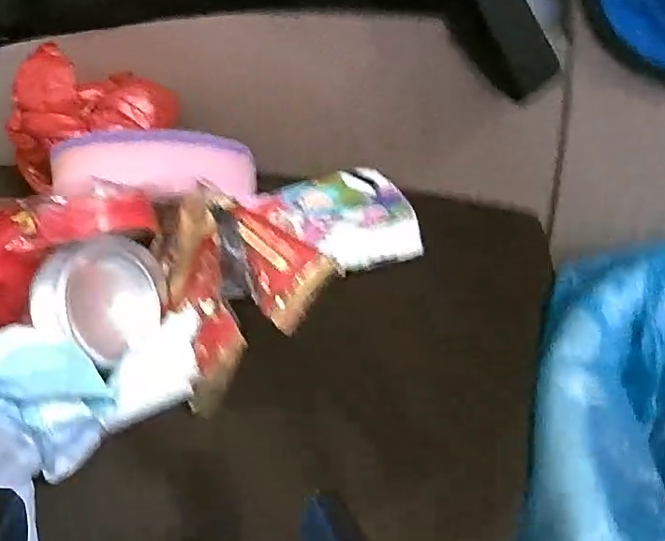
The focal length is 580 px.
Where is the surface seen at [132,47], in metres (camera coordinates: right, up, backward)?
(-0.115, 0.143, -0.328)

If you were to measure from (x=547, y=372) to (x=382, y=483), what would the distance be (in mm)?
84

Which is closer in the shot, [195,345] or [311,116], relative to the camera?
[195,345]

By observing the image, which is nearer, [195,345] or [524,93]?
[195,345]

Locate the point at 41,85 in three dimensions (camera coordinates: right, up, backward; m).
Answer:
(-0.160, 0.113, -0.293)

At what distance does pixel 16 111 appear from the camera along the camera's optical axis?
0.310m

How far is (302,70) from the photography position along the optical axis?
31.1 cm

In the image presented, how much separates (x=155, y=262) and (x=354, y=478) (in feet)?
0.382

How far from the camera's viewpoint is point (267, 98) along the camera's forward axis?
0.328 m

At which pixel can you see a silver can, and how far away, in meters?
(100, 294), 0.206 meters

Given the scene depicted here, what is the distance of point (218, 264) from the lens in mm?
212

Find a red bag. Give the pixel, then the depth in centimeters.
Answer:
(81, 100), 29.9 centimeters

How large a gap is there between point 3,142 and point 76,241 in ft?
0.905

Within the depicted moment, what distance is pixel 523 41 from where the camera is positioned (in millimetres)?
236

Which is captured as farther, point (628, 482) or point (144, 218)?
point (144, 218)

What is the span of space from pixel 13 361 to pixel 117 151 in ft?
0.374

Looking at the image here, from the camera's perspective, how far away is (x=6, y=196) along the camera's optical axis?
1.199 ft

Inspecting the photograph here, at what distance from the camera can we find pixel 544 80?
0.243 meters

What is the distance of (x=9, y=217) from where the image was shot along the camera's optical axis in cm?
22.4
